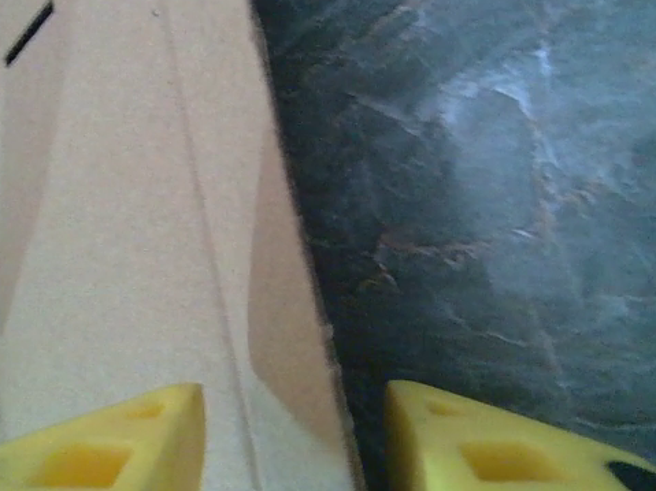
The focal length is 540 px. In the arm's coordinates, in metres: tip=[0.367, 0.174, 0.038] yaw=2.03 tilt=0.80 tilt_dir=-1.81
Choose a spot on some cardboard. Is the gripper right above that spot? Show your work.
Cardboard: at (86, 246)
Spot straight below the gripper: (329, 390)
Gap right in the picture ≈ -0.089 m
Gap up in the picture ≈ 0.024 m
Picture right, in the arm's axes = (cos(yaw), sin(yaw)) = (cos(2.03), sin(2.03)) = (-0.443, 0.896)
Picture up, in the arm's axes = (-sin(yaw), cos(yaw)) = (-0.896, -0.443)
Move = gap right * picture right + gap up * picture up = -0.089 * (-0.443, 0.896) + 0.024 * (-0.896, -0.443) = (0.018, -0.090) m
Target = tip + move = (0.367, 0.174) + (0.018, -0.090) = (0.385, 0.084) m
Distance to move = sqrt(0.018^2 + (-0.090)^2) = 0.092 m
Lined up (within 0.02 m)? 0.092 >= 0.02, so no
